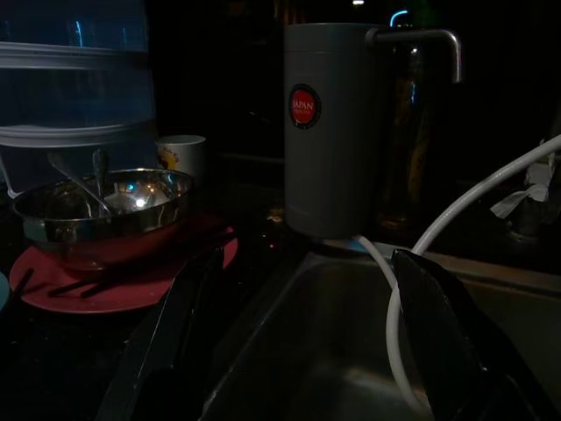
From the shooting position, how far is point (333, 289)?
1.431 feet

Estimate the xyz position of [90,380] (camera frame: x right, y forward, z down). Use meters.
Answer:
(-0.128, 0.234, 0.118)

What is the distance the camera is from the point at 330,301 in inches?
17.15

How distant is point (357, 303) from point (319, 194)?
0.480 ft

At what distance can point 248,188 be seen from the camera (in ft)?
1.946

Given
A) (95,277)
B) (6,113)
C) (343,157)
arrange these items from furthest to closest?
(6,113) > (343,157) > (95,277)

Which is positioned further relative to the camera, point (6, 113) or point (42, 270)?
point (6, 113)

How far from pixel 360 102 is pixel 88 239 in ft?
0.949

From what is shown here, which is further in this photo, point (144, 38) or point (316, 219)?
point (144, 38)

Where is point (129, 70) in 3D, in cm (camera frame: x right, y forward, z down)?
(-21.8, 50.3, -18.9)

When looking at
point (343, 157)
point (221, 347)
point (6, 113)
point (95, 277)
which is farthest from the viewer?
point (6, 113)

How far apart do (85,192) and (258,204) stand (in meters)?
0.229

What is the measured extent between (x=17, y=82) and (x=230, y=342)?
447 mm

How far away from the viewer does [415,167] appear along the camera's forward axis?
0.431 metres

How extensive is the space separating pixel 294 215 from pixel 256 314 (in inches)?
5.83

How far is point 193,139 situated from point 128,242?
33.8 cm

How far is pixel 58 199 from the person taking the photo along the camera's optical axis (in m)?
0.368

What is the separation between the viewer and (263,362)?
33.7cm

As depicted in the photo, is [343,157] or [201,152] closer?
[343,157]

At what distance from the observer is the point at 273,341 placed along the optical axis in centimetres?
35.8

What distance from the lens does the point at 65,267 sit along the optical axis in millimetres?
329

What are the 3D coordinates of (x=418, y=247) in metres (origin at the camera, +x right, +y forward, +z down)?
(0.127, 0.328, 0.041)

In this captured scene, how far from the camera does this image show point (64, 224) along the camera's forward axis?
0.292 metres
